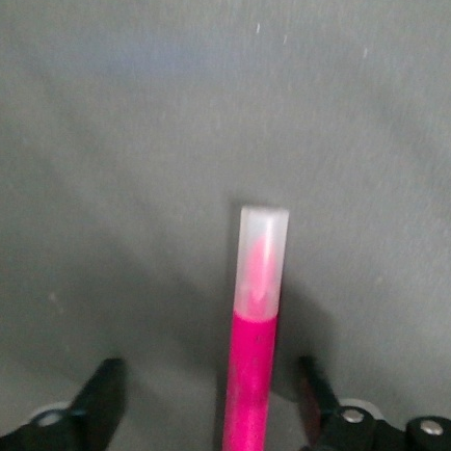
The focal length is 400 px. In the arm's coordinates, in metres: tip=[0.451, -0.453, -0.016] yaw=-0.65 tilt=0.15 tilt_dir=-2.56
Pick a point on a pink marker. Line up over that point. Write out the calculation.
Pink marker: at (264, 226)
Where the gripper would land: (210, 392)
Gap right in the image ≈ 0.021 m
Gap up in the image ≈ 0.073 m
Image right, in the arm's axes = (cos(yaw), sin(yaw)) = (cos(-0.65), sin(-0.65)) = (0.796, -0.605)
Image up, in the arm's axes = (-sin(yaw), cos(yaw)) = (0.605, 0.796)
Move = gap right · image right + gap up · image up = 0.021 · (0.796, -0.605) + 0.073 · (0.605, 0.796) = (0.061, 0.045) m
New position = tip + move = (0.451, -0.453) + (0.061, 0.045) = (0.512, -0.408) m
Distance to move = √(0.061² + 0.045²) = 0.076 m
Lined up to begin with (within 0.02 m)? 0.076 ≥ 0.02, so no
